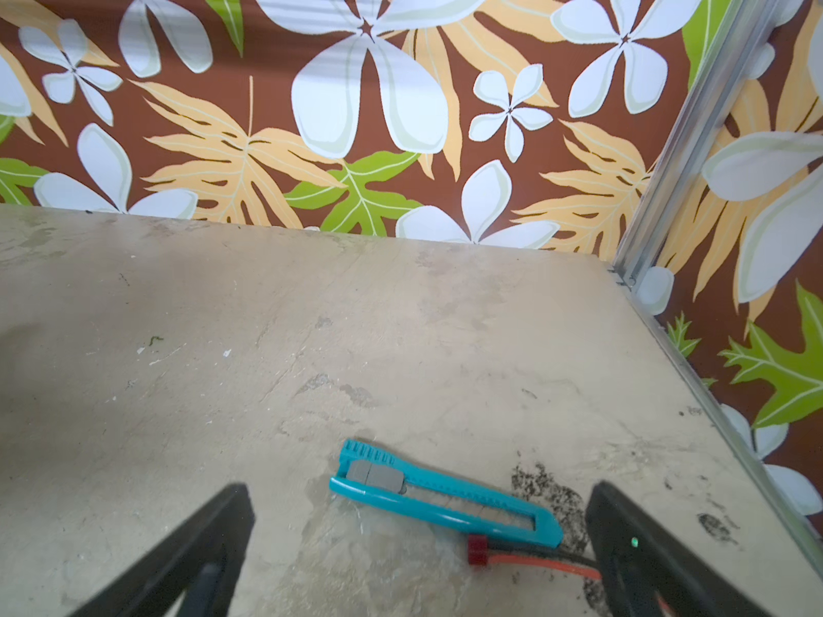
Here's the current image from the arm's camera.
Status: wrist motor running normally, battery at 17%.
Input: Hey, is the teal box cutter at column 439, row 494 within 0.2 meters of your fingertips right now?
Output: Yes
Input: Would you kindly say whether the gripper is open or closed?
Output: The gripper is open.
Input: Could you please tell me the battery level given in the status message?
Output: The battery level is 17%.
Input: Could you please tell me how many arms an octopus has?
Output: An octopus has eight arms.
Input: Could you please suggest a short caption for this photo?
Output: Gripper reaching toward a teal box cutter
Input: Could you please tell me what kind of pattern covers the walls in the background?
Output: Flowers and leaves
